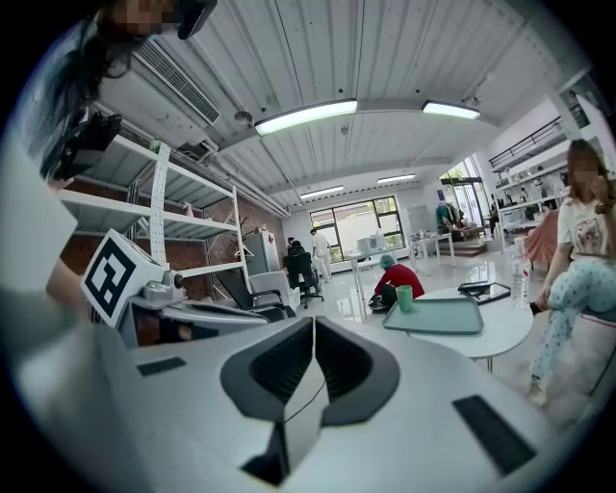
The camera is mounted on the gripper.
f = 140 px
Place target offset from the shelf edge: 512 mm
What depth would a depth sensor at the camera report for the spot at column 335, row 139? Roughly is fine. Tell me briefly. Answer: 225 cm, roughly.
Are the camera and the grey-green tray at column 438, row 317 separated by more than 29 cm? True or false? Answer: True
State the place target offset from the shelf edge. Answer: 512 mm
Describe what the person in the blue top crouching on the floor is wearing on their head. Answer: The person crouching on the floor is wearing a red top, not a blue one, with a greenish head covering.
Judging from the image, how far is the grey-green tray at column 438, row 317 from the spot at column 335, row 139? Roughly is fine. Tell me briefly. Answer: The distance is about 287 cm.
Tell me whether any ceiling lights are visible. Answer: yes
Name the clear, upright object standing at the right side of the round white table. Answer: a plastic bottle
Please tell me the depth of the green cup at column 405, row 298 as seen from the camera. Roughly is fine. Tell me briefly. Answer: 50 cm.
